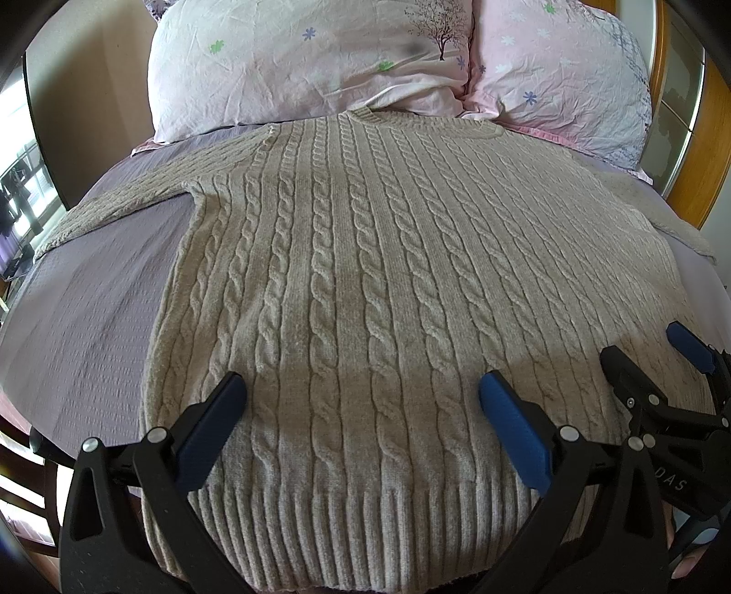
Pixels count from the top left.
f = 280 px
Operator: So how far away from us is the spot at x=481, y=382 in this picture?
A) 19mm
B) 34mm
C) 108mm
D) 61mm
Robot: C
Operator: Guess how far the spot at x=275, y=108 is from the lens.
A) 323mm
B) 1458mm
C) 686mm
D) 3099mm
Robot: A
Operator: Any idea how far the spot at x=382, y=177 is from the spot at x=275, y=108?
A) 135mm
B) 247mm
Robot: B
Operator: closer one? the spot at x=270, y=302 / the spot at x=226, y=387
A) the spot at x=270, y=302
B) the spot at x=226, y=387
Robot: B
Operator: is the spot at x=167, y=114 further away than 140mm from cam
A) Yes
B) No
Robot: A
